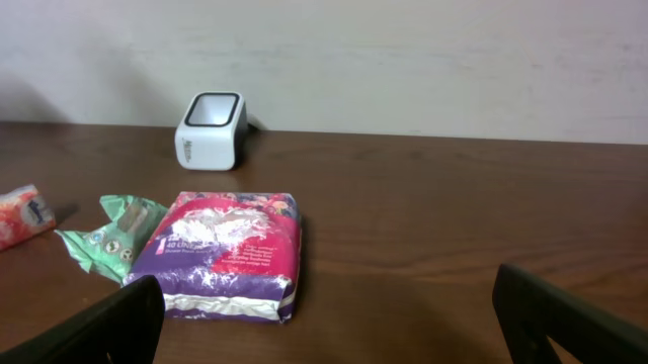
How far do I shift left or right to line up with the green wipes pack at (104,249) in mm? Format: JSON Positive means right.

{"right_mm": -193}

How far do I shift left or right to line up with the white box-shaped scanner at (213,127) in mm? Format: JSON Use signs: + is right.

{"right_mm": -157}

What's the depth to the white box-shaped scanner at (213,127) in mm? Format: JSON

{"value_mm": 470}

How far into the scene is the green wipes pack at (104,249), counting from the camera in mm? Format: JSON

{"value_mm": 290}

